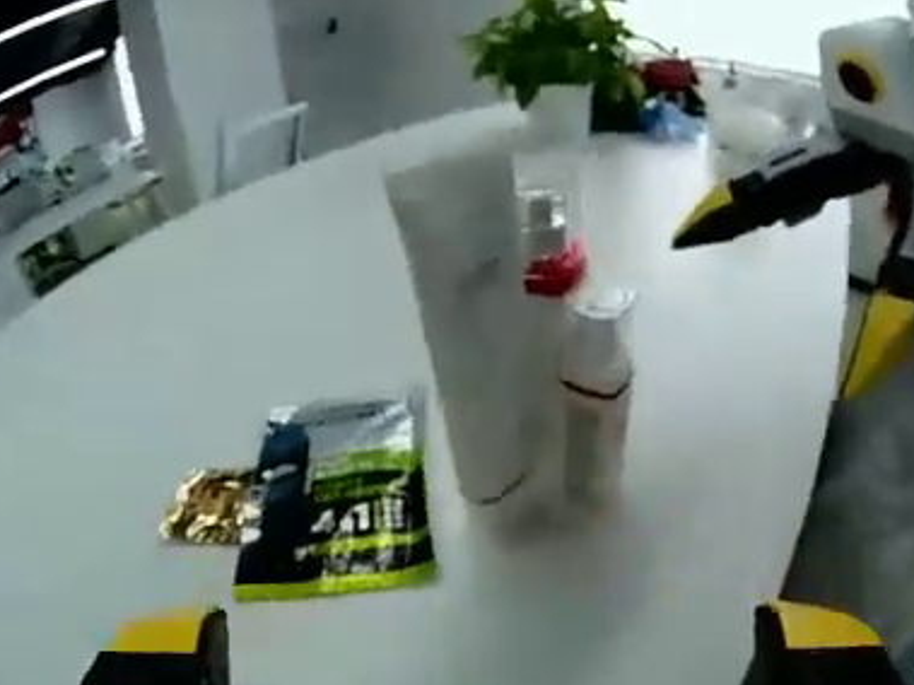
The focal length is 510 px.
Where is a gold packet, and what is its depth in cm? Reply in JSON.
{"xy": [213, 502], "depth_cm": 29.7}
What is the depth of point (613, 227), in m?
0.570
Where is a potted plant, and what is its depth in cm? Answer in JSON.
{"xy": [555, 54], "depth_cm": 80.1}
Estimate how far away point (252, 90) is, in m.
2.248
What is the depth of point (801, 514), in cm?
24.1
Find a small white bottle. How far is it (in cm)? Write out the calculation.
Pixel: (599, 363)
Edges: (562, 396), (629, 398)
Apparent size = sqrt((629 - 562)**2 + (398 - 396)**2) = 67 px
Actual size ~ 3.0 cm
Depth = focal length * actual size / apparent size = 510 * 3.0 / 67 = 22.8 cm
